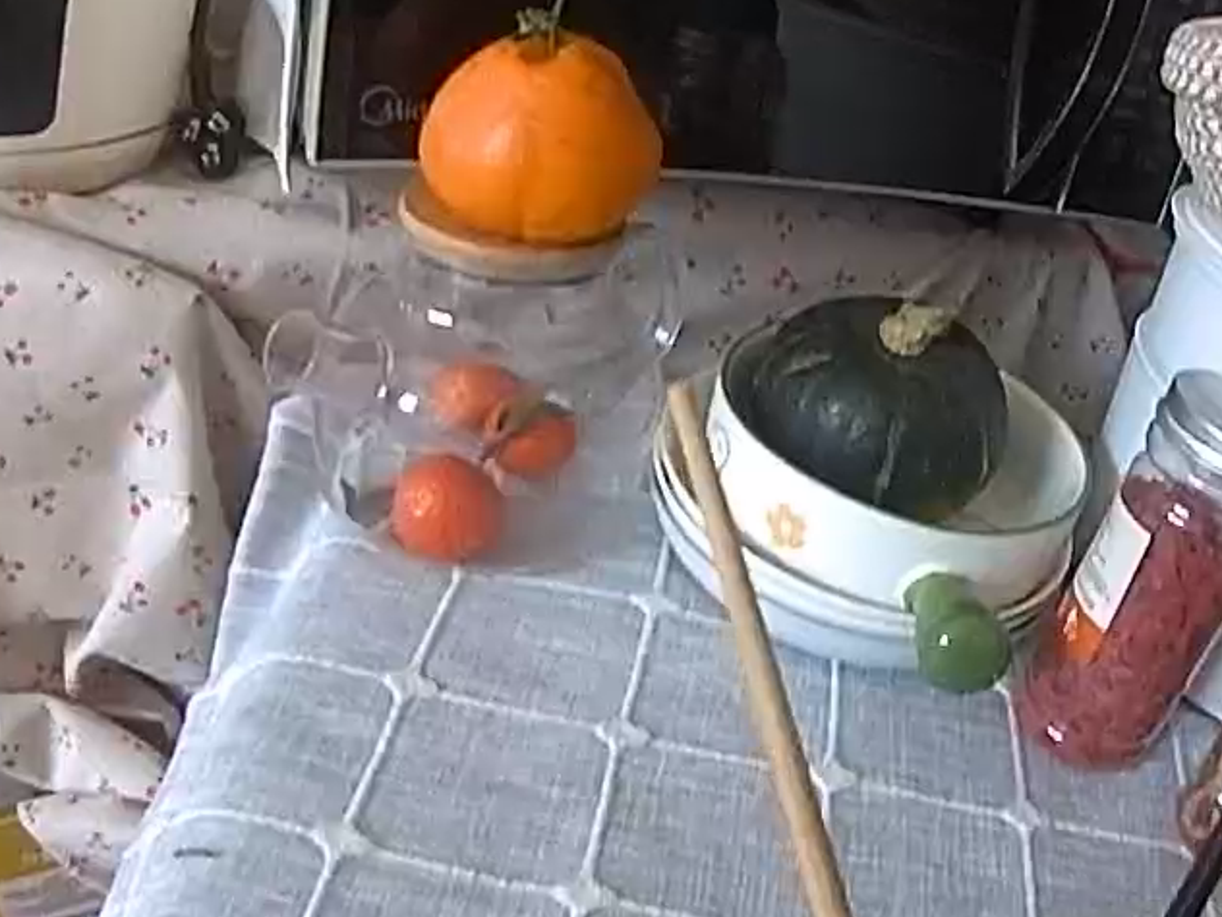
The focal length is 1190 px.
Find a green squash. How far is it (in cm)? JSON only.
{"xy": [872, 397], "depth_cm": 41.6}
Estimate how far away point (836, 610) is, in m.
0.414
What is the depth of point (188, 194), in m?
0.456
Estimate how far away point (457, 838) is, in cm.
34.8
